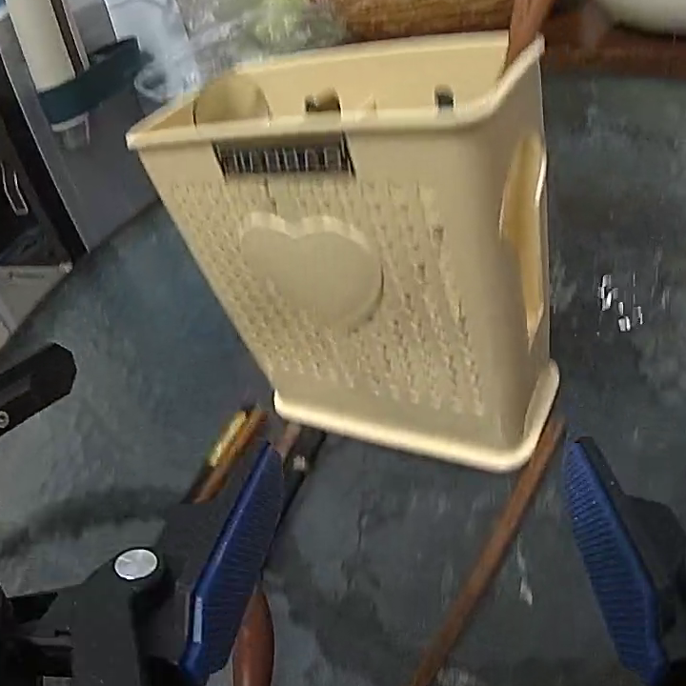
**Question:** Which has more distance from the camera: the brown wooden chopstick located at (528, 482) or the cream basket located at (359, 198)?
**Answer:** the brown wooden chopstick

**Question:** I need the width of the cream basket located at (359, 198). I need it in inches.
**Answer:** 5.3 in

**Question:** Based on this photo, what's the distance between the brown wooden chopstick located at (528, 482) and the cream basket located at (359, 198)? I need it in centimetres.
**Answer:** 13.2 cm

